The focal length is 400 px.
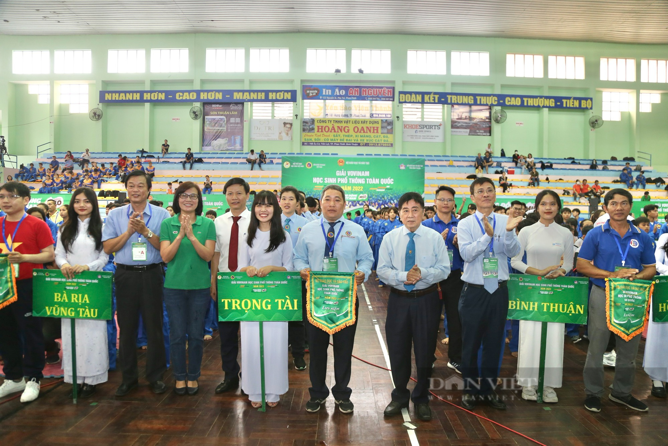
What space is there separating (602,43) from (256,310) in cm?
2769

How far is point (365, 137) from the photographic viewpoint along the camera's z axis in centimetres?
2227

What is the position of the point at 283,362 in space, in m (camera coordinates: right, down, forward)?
(-0.41, 1.14, 3.27)

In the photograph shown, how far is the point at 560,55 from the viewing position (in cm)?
2283

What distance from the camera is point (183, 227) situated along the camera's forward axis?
3248mm

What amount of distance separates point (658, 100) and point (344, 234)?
94.4 feet

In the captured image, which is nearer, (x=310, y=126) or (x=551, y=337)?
(x=551, y=337)

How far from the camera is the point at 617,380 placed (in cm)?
335

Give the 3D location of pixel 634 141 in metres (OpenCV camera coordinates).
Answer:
(17.55, -4.73, 23.39)

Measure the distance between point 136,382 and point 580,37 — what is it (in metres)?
27.1

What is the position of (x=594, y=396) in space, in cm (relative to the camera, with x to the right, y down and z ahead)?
(211, 140, 325)

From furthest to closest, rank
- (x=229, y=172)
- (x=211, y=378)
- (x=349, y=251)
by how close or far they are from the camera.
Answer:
(x=229, y=172) > (x=211, y=378) > (x=349, y=251)

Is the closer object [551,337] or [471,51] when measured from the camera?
[551,337]

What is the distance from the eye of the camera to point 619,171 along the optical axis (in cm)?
2059

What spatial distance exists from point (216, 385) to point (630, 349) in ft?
11.7

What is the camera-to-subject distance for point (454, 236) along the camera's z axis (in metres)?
4.41

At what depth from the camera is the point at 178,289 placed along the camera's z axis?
3381 millimetres

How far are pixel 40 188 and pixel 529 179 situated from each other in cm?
2133

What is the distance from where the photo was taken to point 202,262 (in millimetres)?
3436

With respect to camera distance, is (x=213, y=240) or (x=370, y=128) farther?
(x=370, y=128)

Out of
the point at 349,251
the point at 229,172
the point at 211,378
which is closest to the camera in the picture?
the point at 349,251

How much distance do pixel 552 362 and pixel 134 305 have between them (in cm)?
360

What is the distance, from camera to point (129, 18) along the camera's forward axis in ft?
66.9
